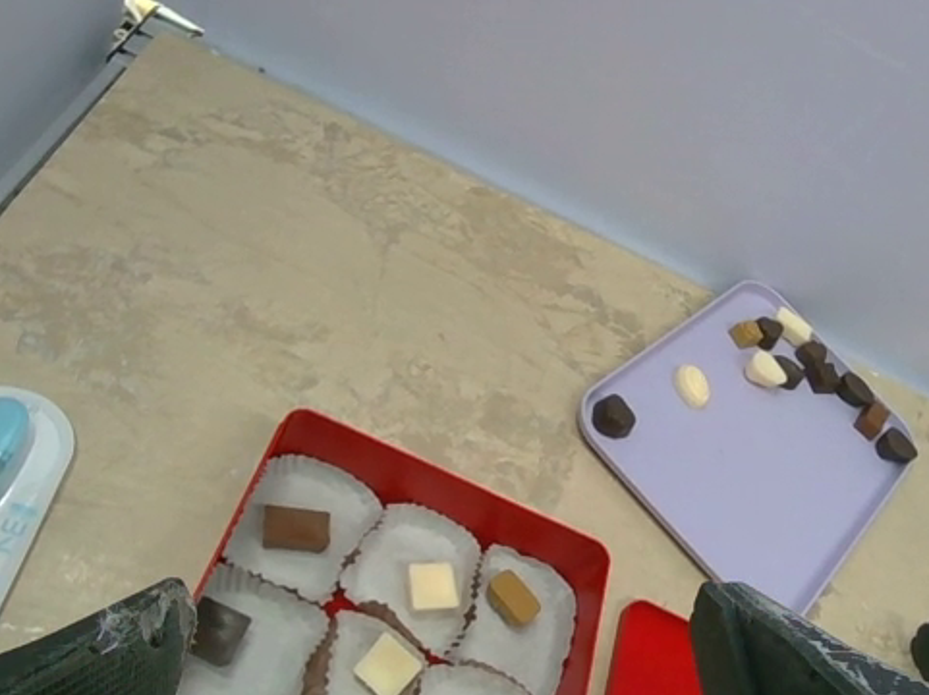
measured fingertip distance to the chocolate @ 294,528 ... 32.1 centimeters.
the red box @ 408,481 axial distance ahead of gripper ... 23.2 centimeters.
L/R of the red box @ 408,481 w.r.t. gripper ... Left.
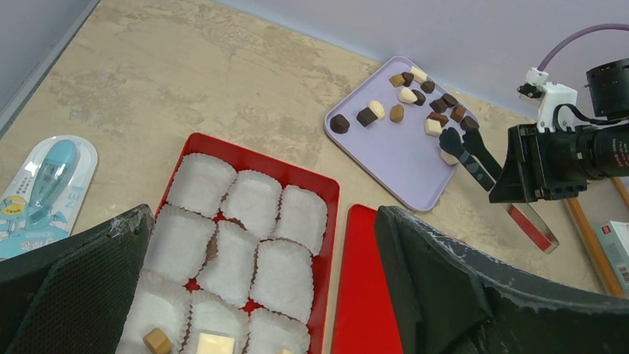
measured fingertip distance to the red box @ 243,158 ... 33.0 centimeters.
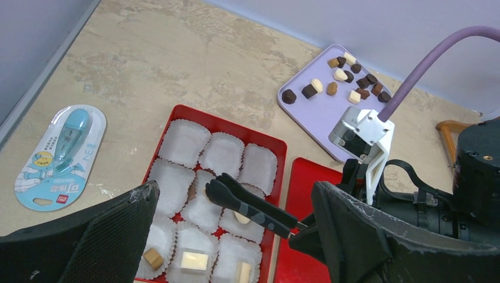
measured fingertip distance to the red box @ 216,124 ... 29.4 centimeters.
